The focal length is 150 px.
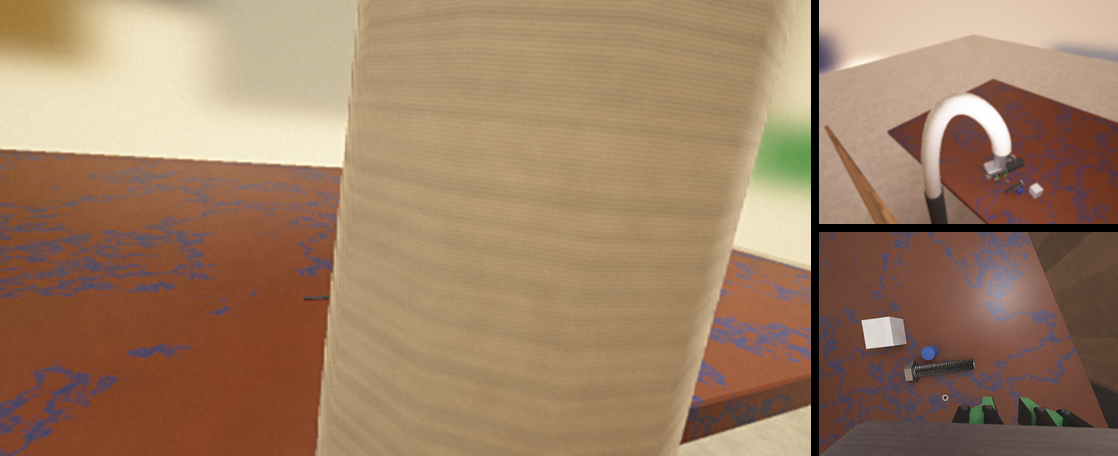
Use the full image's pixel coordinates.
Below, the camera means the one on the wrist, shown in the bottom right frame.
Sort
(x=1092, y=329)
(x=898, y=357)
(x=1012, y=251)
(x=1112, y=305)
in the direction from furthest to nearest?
(x=1092, y=329) > (x=1112, y=305) > (x=898, y=357) > (x=1012, y=251)

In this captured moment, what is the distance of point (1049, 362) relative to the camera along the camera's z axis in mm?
241

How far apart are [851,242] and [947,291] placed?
0.576 feet

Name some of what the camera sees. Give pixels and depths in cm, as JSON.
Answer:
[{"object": "nut", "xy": [945, 399], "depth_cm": 25.3}, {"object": "cap", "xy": [930, 352], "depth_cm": 22.4}, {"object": "block", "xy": [884, 332], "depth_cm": 21.2}, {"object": "bolt", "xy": [935, 369], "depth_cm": 22.8}]

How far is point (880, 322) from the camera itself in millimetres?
211

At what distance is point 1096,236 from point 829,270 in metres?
0.648

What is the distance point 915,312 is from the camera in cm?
24.8

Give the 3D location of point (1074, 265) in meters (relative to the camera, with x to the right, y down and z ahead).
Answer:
(0.385, -0.285, 0.552)

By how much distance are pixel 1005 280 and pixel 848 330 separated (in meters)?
0.273

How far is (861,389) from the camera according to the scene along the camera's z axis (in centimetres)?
26.4

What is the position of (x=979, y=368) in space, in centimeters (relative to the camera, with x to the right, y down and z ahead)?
(1.8, 4.1, 24.9)

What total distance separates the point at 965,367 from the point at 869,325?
148 mm

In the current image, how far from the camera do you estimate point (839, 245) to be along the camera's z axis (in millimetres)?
248

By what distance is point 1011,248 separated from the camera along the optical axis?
0.232 metres

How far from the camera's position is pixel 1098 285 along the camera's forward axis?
0.492m

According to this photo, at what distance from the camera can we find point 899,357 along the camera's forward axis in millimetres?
256

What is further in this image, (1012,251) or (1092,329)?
(1092,329)

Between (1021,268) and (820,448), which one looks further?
(820,448)
